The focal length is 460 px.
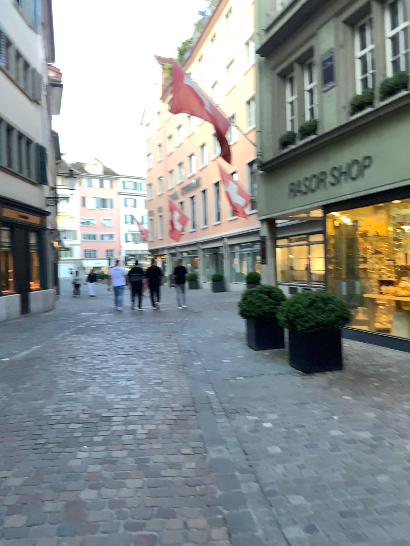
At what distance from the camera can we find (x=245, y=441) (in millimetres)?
3430

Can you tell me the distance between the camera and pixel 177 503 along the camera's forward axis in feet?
8.34

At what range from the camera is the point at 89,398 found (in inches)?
173

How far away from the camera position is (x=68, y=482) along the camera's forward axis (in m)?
2.75

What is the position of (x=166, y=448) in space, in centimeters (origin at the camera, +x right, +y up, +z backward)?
(-27, -131, -330)

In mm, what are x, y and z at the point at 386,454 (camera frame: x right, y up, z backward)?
(1247, -1282, -3115)

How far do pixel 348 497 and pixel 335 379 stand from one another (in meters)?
2.50

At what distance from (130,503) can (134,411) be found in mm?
1550

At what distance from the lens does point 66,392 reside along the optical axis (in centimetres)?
459

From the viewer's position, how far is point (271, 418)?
12.8 ft

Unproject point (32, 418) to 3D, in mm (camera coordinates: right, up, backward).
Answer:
(-1474, -1295, -3900)

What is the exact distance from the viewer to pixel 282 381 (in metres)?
4.93

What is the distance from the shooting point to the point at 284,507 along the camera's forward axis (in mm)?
2500

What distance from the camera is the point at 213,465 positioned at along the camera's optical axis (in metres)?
3.04
